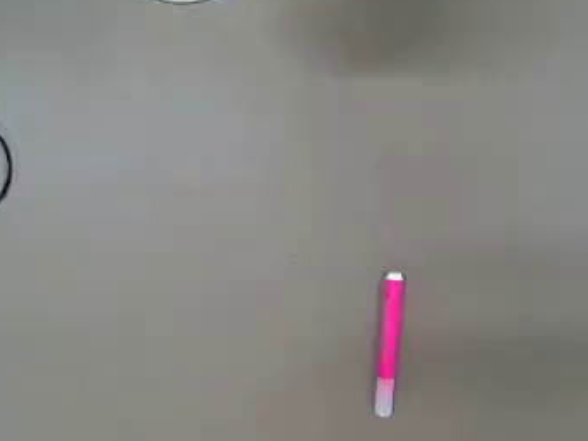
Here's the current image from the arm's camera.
Could you work out the distance between the point at (28, 242) and the point at (211, 78) (m)? Number only.

0.225

Depth estimate for the point at (211, 78), please. In m, please. Number only.

0.608

Camera distance of the point at (495, 63) (m)? Number only.

0.598

What's the depth to the point at (120, 220) (m)? Number only.

0.616

